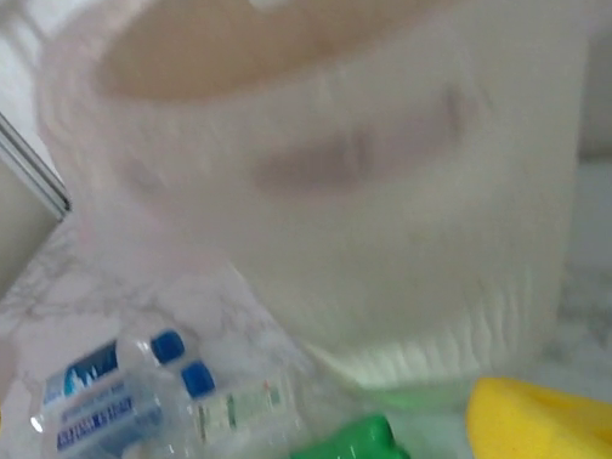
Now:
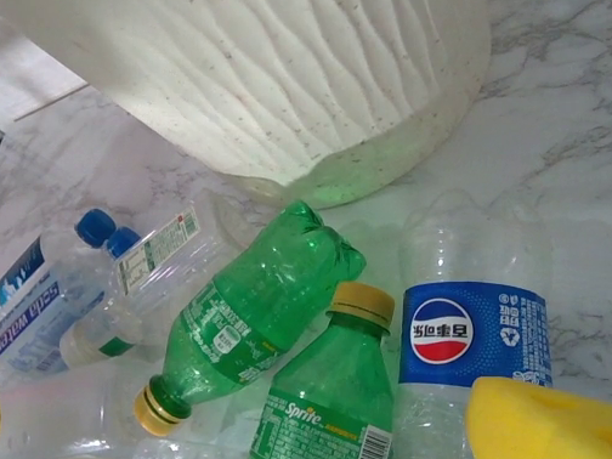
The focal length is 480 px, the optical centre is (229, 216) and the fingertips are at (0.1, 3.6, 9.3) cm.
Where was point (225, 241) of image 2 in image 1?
[305, 424]
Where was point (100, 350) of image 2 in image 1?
out of view
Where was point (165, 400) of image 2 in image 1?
out of view
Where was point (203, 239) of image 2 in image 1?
[286, 418]
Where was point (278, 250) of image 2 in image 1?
[355, 454]
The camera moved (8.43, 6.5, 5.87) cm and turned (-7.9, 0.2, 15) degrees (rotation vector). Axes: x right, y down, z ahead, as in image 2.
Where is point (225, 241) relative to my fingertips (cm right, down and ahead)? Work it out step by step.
Same point in image 1: (305, 424)
Lens distortion: small
Without the rotation = (305, 424) rotated by (7.9, -0.2, -15) degrees = (340, 325)
Parallax in x = 340 - 225 = 115 px
Pixels from centre = 340 - 229 = 111 px
Depth = (focal length * move right - pixels from centre * move ahead) / parallax = (480 * 8.43 - 111 * 5.87) / 115 = (4046.4 - 651.57) / 115 = 3394.83 / 115 = 29.5 cm
Right of the camera = (x - centre x) * depth / focal length = (225 - 229) * 29.5 / 480 = -0.2 cm
Down from the camera = (y - centre y) * depth / focal length = (241 - 216) * 29.5 / 480 = 1.5 cm
Offset = (right, down, depth) - fingertips = (-0.2, 1.5, 29.5) - (0.1, 3.6, 9.3) = (-0.3, -2.1, 20.2) cm
Between the fingers? no
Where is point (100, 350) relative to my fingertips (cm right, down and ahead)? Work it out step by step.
Same point in image 1: out of view, so can't triangulate
Depth ≈ 33.6 cm
Right of the camera = (x - centre x) * depth / focal length = (100 - 229) * 33.6 / 480 = -9.0 cm
Down from the camera = (y - centre y) * depth / focal length = (350 - 216) * 33.6 / 480 = 9.4 cm
Offset = (right, down, depth) - fingertips = (-9.0, 9.4, 33.6) - (0.1, 3.6, 9.3) = (-9.1, 5.8, 24.3) cm
Between the fingers? no
